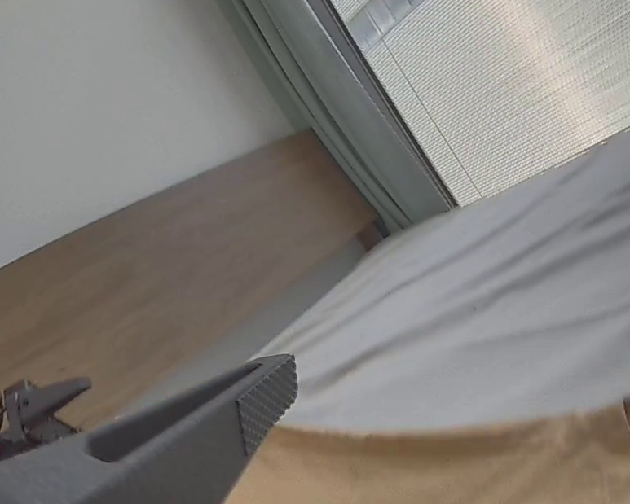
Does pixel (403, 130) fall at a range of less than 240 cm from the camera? yes
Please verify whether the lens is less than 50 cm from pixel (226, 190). no
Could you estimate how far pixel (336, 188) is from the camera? The camera is 143 cm from pixel (336, 188).
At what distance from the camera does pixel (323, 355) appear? About 74 cm from the camera.
